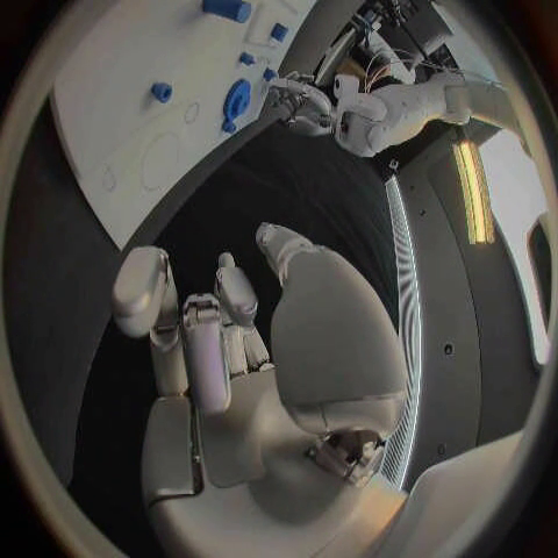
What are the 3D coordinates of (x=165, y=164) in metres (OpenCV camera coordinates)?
(-0.139, -0.118, 0.152)

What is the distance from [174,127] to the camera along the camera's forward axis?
0.412 feet

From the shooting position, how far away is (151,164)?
0.128 meters

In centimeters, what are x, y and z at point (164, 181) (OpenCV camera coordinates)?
(-15.2, -10.8, 17.1)

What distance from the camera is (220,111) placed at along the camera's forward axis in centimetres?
18.0

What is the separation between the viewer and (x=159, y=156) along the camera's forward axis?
5.26 inches

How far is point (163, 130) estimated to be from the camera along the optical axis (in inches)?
4.43

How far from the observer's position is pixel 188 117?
0.445 ft

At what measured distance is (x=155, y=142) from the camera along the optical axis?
112 millimetres

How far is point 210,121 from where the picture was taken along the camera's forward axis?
0.590 feet

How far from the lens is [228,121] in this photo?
0.686 feet
